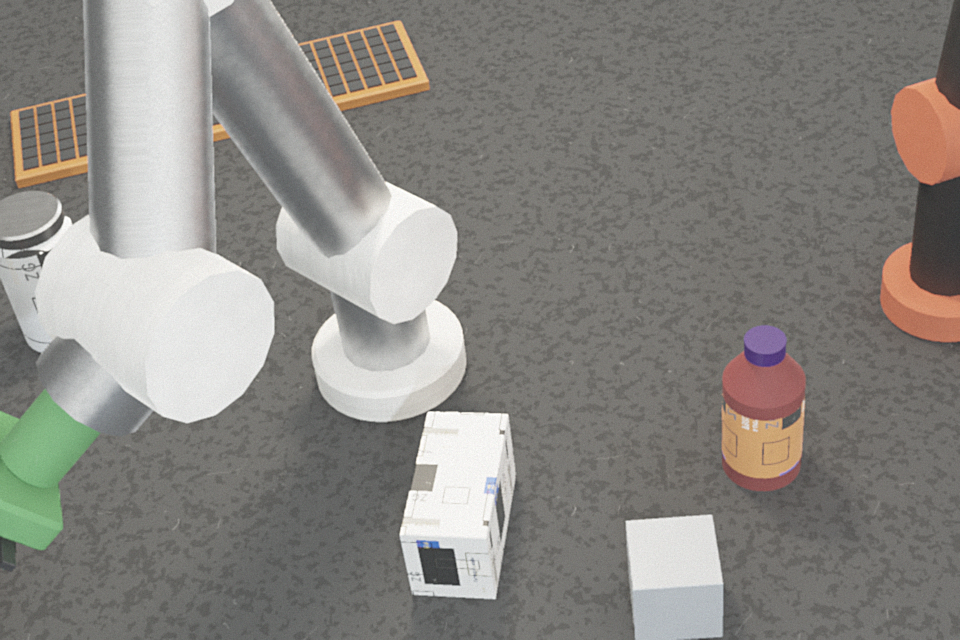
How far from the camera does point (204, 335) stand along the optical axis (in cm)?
88.4

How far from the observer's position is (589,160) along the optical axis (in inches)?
58.79

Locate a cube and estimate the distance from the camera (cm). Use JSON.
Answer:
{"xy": [675, 578], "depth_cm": 103.6}

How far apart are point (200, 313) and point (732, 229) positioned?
0.66m

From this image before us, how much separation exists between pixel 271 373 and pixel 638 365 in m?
0.32

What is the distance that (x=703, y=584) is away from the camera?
3.381 feet

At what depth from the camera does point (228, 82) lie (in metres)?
0.99

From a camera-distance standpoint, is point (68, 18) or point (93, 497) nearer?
point (93, 497)

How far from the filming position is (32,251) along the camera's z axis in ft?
4.20

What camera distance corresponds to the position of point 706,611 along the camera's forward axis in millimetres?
1050

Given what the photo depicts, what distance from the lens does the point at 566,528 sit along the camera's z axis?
1156 millimetres

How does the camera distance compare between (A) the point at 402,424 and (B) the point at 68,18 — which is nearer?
(A) the point at 402,424

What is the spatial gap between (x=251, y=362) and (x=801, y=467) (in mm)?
469

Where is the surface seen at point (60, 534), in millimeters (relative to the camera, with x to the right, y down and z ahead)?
(-331, 169, 1204)

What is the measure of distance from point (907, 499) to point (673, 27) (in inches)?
27.16

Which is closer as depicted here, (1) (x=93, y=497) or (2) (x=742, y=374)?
(2) (x=742, y=374)

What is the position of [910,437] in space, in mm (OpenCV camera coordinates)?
(335, 91, 1188)

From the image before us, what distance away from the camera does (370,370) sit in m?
1.25
